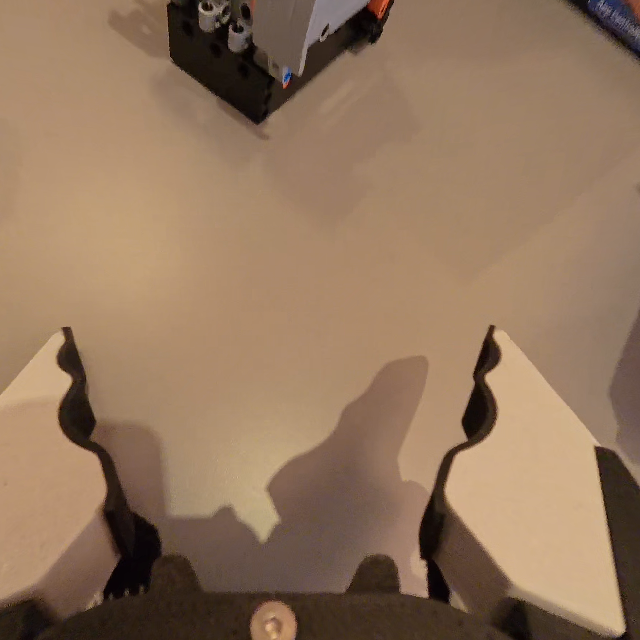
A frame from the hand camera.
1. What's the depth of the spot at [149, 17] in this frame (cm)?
21.1 centimeters
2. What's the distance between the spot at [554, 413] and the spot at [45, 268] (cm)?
17.3 centimeters
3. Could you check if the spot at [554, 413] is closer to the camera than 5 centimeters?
no
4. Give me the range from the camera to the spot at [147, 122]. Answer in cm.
18.6 centimeters
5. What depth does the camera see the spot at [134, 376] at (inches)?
5.5 inches
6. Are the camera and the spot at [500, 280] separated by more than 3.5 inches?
yes
